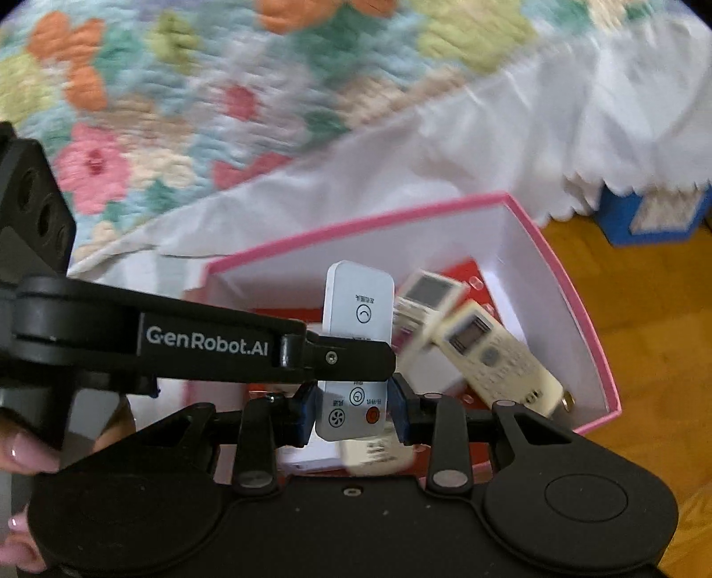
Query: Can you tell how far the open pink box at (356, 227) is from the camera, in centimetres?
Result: It's roughly 27.4 cm from the lens.
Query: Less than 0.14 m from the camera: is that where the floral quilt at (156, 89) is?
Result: no
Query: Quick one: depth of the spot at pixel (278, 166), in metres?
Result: Its depth is about 0.326 m.
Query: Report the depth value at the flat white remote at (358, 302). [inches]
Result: Somewhere near 5.6 in.
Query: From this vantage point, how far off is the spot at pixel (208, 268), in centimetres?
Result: The depth is 28.1 cm.
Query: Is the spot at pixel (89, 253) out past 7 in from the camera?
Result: yes
